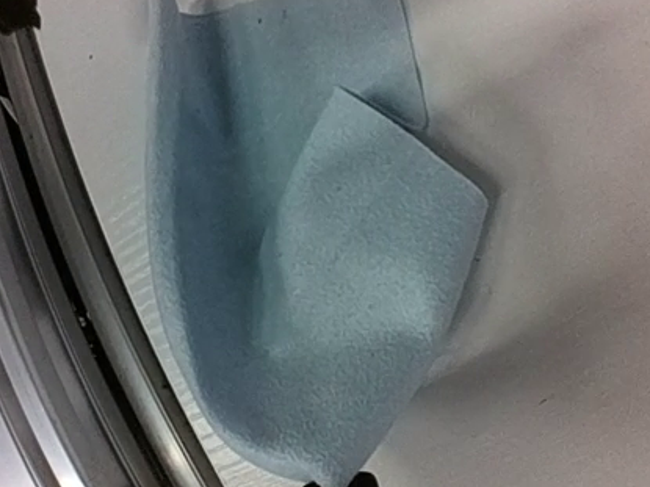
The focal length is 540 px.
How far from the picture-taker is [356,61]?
0.388 ft

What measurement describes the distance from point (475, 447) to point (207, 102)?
99 millimetres

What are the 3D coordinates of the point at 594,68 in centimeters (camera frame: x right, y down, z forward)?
(6.0, -3.9, 10.5)

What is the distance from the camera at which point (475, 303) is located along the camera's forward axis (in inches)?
4.40

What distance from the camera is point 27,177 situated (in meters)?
0.14

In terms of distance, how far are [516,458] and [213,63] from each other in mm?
116

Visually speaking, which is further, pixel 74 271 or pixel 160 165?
pixel 74 271

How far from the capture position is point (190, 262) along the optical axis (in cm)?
10.6

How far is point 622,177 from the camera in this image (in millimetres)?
104

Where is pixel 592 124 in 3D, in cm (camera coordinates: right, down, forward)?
(5.8, -2.6, 10.5)

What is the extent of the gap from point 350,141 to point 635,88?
0.07m

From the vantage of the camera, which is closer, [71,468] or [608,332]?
[608,332]

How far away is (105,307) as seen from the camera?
136 mm

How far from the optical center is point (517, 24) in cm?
10.9

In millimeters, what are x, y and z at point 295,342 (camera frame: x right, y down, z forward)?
(-6, 19, 101)

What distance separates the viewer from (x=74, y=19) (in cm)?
14.0

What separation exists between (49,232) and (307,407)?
9.6cm

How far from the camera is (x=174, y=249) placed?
0.11 meters

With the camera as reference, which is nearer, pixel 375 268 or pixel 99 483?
pixel 375 268
